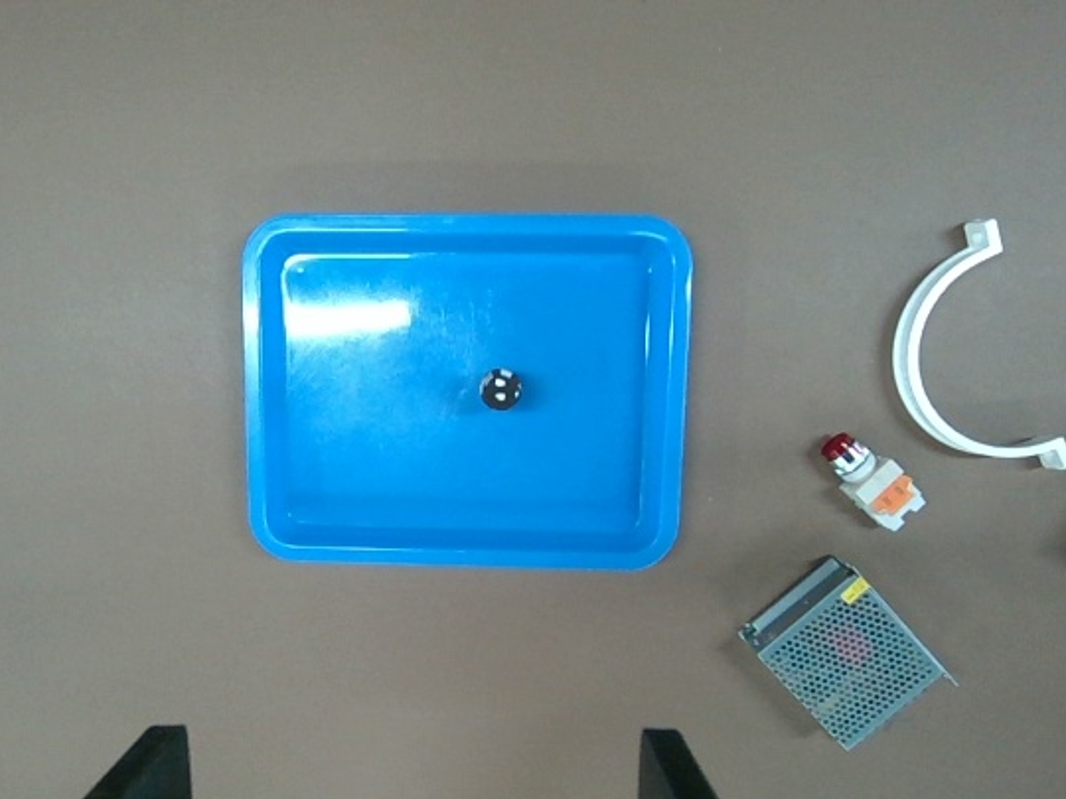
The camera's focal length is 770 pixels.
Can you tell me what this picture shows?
A blue tray holding a small black object with white spots sits on a brownish-grey surface, with a white curved piece, a small red-topped part and a perforated metal box to its right.
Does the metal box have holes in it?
Yes, its top is covered in small holes.
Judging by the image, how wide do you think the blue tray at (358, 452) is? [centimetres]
33.4 centimetres
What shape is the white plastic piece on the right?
A C-shaped curve
